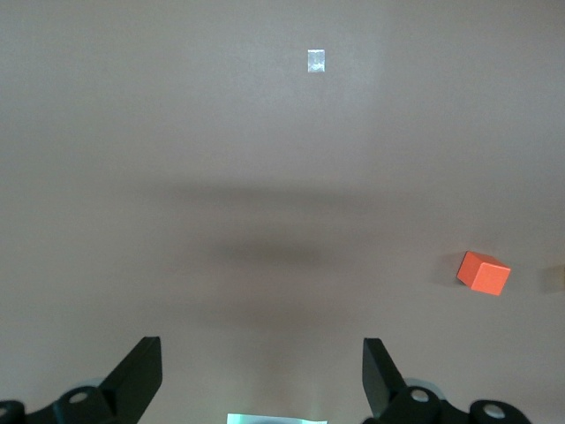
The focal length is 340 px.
Q: Where along the depth axis is the spot at pixel <256, 156>, counting from the camera?
1) 23.0 cm
2) 79.4 cm
3) 52.5 cm
4) 34.8 cm
A: 3
Q: In this picture, how far from the camera is the spot at pixel <278, 204>?
1) 54.6 cm
2) 115.2 cm
A: 1
Q: How far away does the spot at pixel <548, 225> sit from the point where this was shot?
1) 114.5 cm
2) 56.0 cm
A: 2
Q: What's the camera's distance to the spot at pixel <403, 364>?
1) 111.6 cm
2) 63.0 cm
3) 197.5 cm
A: 2
Q: From this vantage point, how far off is the spot at pixel <33, 329>?
1) 60.3 cm
2) 122.3 cm
3) 29.7 cm
4) 14.7 cm
A: 1
Q: distance camera the spot at pixel <344, 114>
1) 28.5 cm
2) 90.9 cm
3) 50.9 cm
A: 3
Q: Give me the depth of the spot at pixel <311, 143>.
1) 78.8 cm
2) 52.1 cm
A: 2
